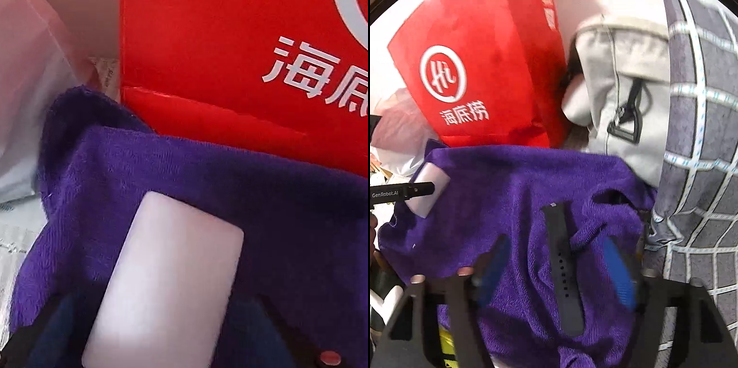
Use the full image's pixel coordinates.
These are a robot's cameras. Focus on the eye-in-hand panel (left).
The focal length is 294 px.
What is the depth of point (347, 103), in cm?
11.4
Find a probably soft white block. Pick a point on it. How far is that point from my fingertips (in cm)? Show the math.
Where the fingertips would meet: at (159, 298), depth ≈ 13.1 cm
Probably soft white block: at (165, 297), depth ≈ 11.3 cm
Forward = object depth - fingertip depth = 11.3 - 13.1 = -1.8 cm
Right of the fingertips ≈ 0.2 cm
Down from the fingertips ≈ -0.5 cm
Total distance = sqrt(forward^2 + right^2 + down^2) = sqrt((-1.8)^2 + 0.2^2 + (-0.5)^2) = 1.9 cm
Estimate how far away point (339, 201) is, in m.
0.160
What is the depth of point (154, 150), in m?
0.142
